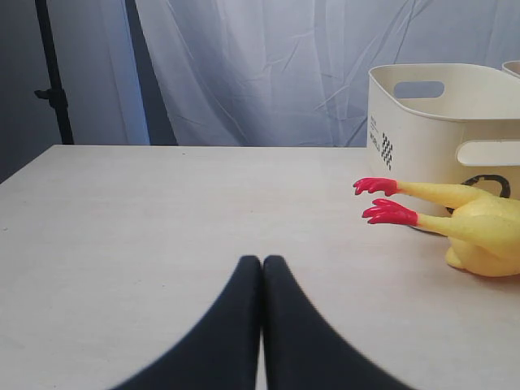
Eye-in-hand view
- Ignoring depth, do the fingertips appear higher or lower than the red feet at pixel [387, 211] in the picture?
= lower
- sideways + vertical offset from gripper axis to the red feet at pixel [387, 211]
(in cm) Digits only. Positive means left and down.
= (-11.1, 8.1)
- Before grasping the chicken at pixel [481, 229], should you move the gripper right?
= yes
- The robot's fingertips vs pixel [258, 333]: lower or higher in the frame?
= higher
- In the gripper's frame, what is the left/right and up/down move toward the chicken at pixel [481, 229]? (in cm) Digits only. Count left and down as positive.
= (-19.2, 9.4)
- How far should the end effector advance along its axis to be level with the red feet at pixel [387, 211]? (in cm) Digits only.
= 21.9
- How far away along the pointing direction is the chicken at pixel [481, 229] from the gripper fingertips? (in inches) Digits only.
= 8.4
